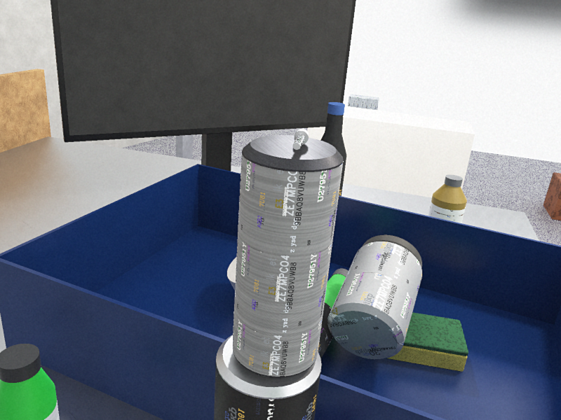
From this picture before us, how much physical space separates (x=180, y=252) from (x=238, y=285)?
55.0 centimetres

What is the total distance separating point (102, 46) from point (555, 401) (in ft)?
2.651

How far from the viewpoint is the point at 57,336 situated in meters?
0.525

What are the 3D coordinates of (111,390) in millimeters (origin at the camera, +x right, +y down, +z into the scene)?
(-175, 188, 517)

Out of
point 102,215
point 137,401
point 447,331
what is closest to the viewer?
point 137,401

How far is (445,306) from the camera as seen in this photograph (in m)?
0.724

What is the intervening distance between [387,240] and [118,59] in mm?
539

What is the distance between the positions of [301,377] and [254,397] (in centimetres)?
3.0

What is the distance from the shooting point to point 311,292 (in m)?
0.269

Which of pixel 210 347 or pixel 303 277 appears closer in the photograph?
pixel 303 277

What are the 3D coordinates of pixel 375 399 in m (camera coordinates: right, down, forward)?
(0.073, 0.146, 0.382)

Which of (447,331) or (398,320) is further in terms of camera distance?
(447,331)

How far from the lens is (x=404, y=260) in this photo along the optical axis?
0.588 meters

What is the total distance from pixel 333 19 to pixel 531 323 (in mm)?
666

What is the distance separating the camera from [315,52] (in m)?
1.005

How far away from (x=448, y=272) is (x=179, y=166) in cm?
71.6

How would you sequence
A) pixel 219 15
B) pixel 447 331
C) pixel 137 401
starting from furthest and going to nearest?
pixel 219 15
pixel 447 331
pixel 137 401

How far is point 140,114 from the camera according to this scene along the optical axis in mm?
880

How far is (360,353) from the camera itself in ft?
1.860

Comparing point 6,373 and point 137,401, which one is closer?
point 6,373

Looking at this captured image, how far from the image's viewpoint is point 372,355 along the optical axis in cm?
56.0

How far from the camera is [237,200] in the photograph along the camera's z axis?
2.801 ft

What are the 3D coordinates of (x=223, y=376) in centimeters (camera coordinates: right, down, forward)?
(-3.4, 9.8, 29.4)
